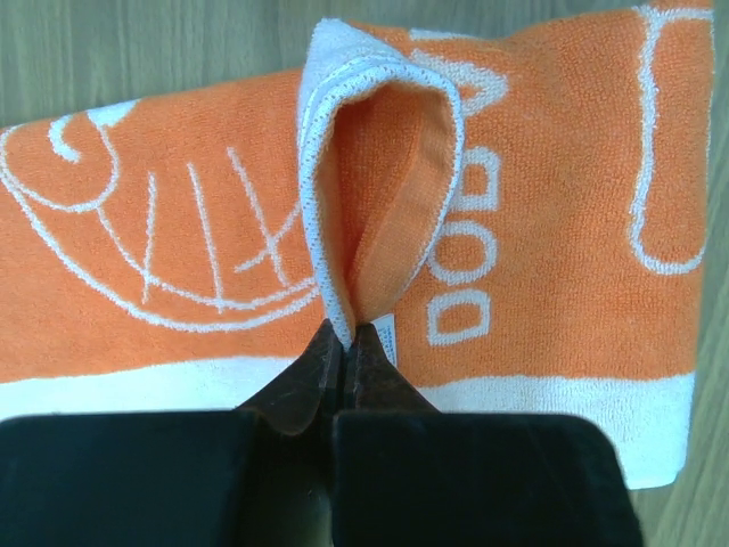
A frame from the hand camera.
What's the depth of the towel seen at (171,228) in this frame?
About 0.207 m.
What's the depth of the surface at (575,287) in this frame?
About 0.175 m.
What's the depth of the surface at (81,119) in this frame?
About 0.197 m.
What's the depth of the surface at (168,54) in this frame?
About 0.199 m.
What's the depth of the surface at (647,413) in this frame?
About 0.179 m.
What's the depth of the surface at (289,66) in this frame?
About 0.193 m.
